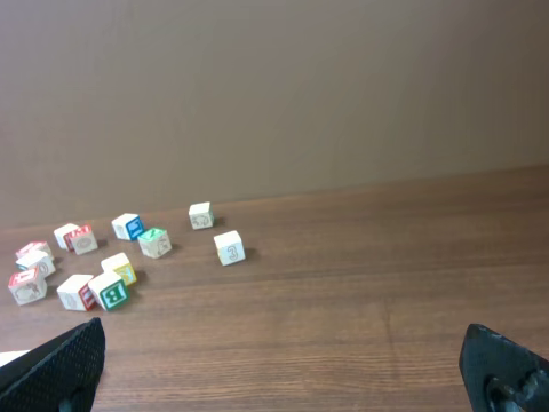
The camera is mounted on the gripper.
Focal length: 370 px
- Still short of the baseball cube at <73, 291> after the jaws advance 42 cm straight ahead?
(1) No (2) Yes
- 1
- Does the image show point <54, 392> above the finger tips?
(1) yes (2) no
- 2
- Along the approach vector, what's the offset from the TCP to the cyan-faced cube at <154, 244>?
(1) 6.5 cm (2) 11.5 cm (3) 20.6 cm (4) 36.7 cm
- 4
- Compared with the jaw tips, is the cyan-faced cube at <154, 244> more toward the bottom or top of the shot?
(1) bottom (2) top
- 2
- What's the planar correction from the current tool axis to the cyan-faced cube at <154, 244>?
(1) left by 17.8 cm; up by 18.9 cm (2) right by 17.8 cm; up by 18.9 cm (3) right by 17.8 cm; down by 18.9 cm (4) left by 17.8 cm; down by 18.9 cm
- 4
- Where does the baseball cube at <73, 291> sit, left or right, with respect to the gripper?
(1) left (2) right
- 1
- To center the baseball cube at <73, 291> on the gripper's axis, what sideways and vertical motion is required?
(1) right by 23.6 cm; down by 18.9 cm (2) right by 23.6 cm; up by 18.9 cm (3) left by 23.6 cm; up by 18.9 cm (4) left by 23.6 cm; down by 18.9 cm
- 4
